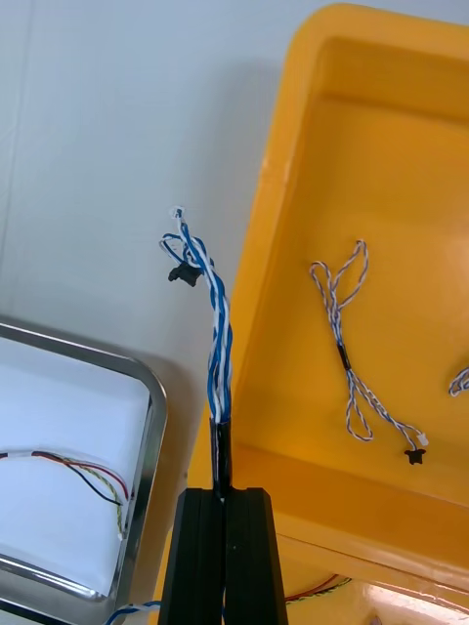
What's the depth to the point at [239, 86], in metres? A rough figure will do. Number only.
0.27
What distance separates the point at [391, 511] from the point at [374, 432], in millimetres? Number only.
55
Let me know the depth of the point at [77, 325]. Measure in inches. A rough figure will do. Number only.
12
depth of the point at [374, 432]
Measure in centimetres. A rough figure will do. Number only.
30
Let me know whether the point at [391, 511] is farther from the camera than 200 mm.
yes
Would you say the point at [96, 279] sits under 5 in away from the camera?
no
